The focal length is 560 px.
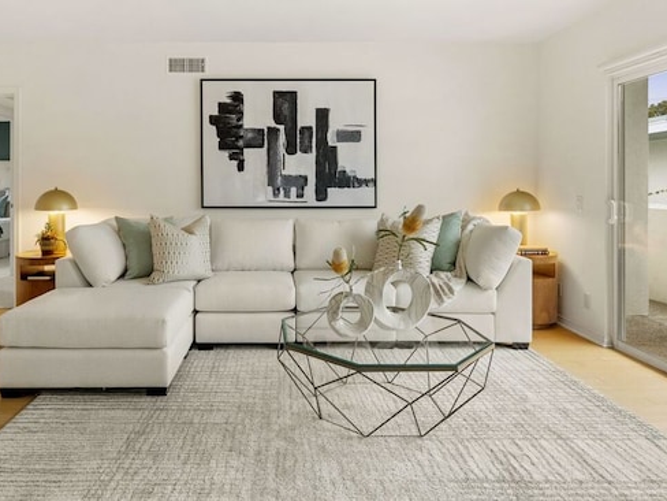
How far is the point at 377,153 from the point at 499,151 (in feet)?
3.63

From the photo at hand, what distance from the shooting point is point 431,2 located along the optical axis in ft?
13.0

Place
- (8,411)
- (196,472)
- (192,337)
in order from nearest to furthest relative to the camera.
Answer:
(196,472) < (8,411) < (192,337)

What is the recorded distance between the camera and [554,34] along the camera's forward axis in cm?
478

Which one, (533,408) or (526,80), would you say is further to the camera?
(526,80)

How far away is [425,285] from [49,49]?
4177mm

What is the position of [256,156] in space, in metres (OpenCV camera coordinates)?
(-0.69, -0.83, 4.98)

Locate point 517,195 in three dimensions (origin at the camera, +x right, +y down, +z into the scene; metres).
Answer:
(1.57, -0.47, 4.82)

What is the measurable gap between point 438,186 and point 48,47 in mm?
3680

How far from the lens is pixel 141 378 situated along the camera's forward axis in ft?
9.47

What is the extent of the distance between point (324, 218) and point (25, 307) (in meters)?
2.67

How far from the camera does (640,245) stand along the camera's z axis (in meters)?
3.71

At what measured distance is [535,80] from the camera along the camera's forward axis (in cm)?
511

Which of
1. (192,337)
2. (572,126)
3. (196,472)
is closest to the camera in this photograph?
(196,472)

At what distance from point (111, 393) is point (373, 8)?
10.3 ft

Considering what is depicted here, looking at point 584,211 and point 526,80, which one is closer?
point 584,211

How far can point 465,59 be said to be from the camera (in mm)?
5062

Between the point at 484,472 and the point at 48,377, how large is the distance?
2.19 m

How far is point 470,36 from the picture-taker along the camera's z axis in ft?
15.9

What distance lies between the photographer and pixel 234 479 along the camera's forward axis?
203cm

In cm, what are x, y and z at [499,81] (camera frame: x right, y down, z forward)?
(150, -152, 509)

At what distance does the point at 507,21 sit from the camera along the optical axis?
4406mm
